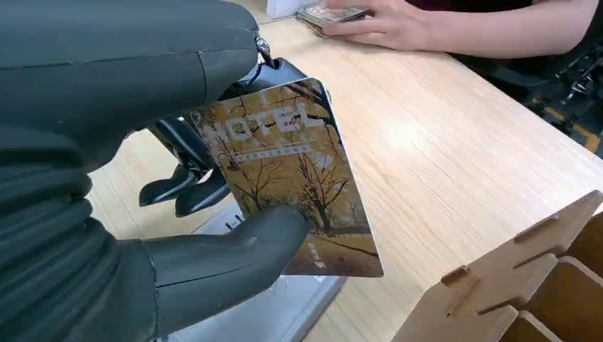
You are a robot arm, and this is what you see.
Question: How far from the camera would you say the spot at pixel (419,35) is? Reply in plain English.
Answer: Looks like 38.1 cm.

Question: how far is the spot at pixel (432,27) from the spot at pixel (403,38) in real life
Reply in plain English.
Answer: About 3.8 cm apart.

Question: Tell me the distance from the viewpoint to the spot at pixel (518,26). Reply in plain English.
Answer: Maybe 37.0 cm.

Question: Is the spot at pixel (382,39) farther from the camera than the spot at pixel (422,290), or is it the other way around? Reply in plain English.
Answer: It would be the spot at pixel (382,39).

